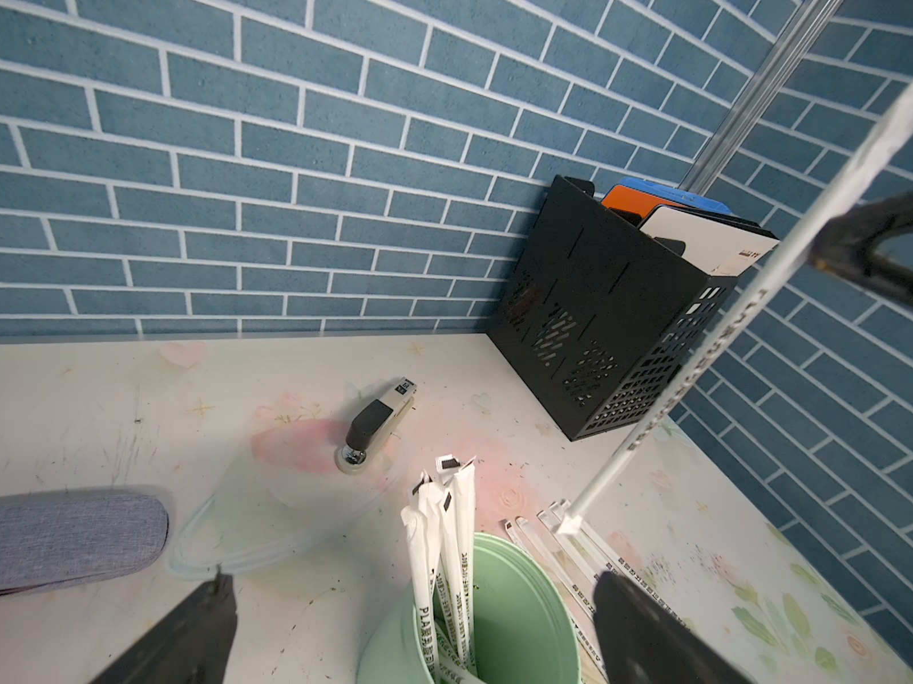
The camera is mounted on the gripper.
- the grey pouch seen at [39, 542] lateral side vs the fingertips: left
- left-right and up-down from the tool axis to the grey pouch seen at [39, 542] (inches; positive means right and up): [-11.2, -6.1]
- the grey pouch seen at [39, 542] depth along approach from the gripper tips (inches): 5.6
